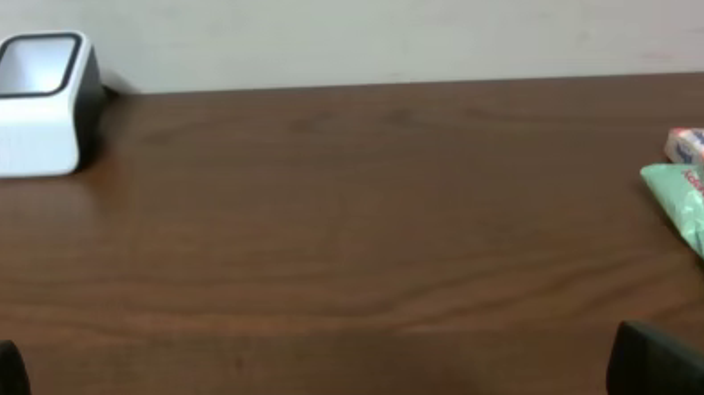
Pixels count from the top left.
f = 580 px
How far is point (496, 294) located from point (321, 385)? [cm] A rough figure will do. 12 cm
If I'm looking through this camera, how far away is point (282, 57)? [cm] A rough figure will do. 58 cm
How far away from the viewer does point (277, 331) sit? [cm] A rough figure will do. 32 cm
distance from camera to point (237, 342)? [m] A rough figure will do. 0.32 m
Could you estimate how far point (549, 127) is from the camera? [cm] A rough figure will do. 53 cm
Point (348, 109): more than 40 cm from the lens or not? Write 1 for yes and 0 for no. 1
